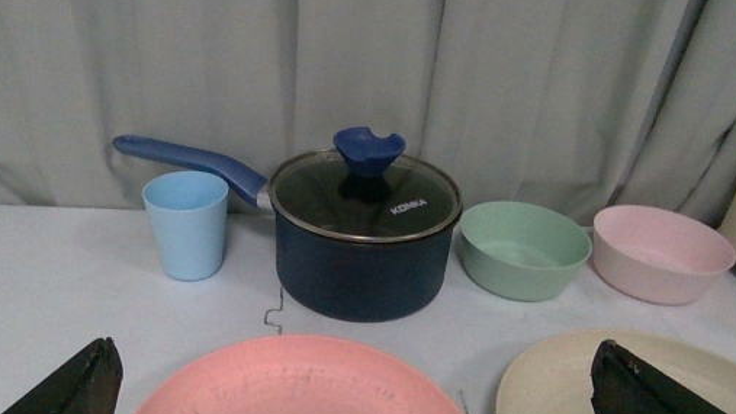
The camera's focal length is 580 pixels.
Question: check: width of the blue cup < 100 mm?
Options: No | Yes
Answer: Yes

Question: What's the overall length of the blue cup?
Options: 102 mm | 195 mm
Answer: 102 mm

